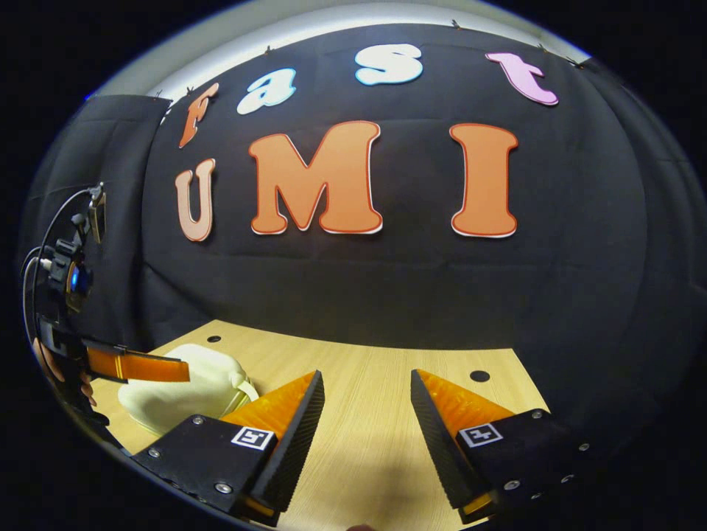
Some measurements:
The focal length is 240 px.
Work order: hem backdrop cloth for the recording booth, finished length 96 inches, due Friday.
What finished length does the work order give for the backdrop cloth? 96 inches
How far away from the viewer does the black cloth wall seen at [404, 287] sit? 22.5 in.
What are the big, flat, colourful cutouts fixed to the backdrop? Letters of the alphabet
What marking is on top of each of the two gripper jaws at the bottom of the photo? A black-and-white square tag
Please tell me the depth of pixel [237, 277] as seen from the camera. 27.2 in.
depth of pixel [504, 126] 14.8 in.
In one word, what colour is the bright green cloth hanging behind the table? Black
